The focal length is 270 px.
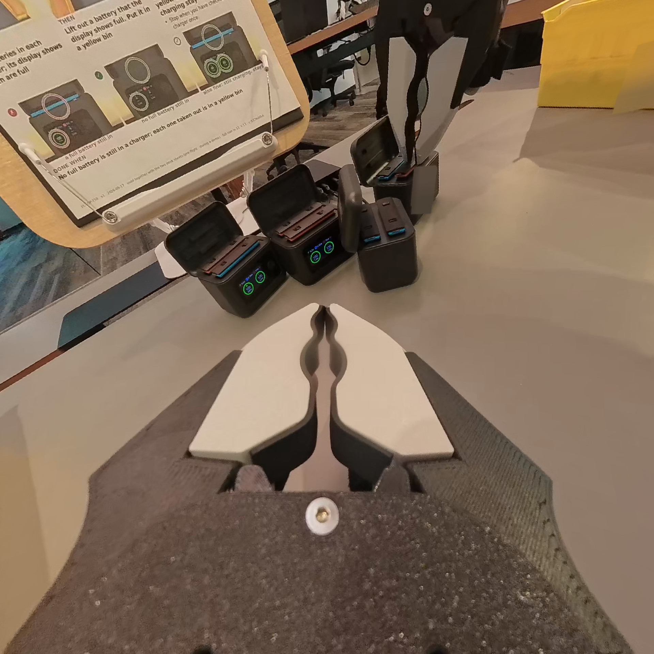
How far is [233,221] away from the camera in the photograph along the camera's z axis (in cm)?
29.7

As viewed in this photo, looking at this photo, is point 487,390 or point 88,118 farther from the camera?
point 88,118

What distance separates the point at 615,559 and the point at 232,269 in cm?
29.5

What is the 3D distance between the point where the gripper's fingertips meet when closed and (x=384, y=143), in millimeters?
270

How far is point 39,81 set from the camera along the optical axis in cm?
26.2

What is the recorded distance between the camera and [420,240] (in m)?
0.29

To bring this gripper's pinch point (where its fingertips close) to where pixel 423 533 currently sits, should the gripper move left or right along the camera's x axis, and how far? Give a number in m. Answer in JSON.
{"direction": "right", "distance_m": 0.018}

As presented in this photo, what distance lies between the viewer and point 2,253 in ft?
13.62

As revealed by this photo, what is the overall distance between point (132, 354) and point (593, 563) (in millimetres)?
381

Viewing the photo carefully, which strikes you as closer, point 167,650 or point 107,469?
point 167,650

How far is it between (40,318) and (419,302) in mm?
576

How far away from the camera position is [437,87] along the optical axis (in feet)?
0.72

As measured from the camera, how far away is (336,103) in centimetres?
414.4

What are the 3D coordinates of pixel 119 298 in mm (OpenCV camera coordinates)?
(-305, -42, 404)

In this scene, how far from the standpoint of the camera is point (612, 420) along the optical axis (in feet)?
0.46

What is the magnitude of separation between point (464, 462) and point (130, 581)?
65mm

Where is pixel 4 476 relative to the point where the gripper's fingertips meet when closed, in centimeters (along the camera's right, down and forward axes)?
(-27.9, 13.9, 9.5)

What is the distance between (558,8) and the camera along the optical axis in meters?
0.35

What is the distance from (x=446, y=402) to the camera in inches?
3.04

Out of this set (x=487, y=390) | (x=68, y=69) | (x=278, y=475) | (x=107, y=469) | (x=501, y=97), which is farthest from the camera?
(x=501, y=97)

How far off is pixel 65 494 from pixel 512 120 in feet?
2.21

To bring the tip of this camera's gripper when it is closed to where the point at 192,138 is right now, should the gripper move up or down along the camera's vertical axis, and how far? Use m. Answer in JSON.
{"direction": "up", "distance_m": 0.200}

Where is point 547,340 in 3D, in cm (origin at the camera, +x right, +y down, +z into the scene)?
(14.4, 0.9, 17.9)

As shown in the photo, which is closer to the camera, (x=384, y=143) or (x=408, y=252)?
(x=408, y=252)

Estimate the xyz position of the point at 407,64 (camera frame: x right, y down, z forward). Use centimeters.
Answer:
(6.6, -21.5, 22.5)

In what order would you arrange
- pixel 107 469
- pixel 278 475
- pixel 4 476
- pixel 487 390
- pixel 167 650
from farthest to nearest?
pixel 4 476, pixel 107 469, pixel 487 390, pixel 278 475, pixel 167 650

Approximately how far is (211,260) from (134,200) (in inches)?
4.36
